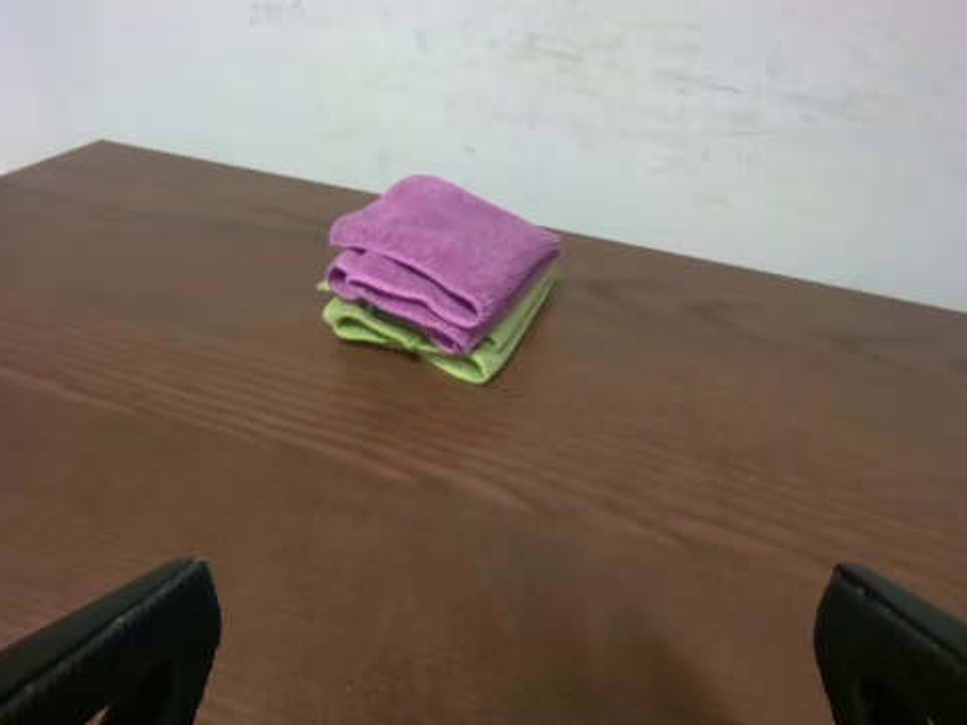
<question>By how much, and which way, is the green cloth located at (x=361, y=325) off to the side of the gripper?
(A) right: 0.096 metres
(B) left: 0.096 metres</question>
<answer>(B) left: 0.096 metres</answer>
<question>What's the forward offset of the green cloth located at (x=361, y=325) from the fingertips along the tool axis?
(A) 0.555 metres
(B) 0.310 metres
(C) 1.788 metres
(D) 0.996 metres</question>
<answer>(B) 0.310 metres</answer>
<question>Forward gap along the approach axis between gripper tips and the pink-purple cloth located at (x=442, y=260)?
(A) 0.040 metres
(B) 0.078 metres
(C) 0.299 metres
(D) 0.152 metres</question>
<answer>(C) 0.299 metres</answer>
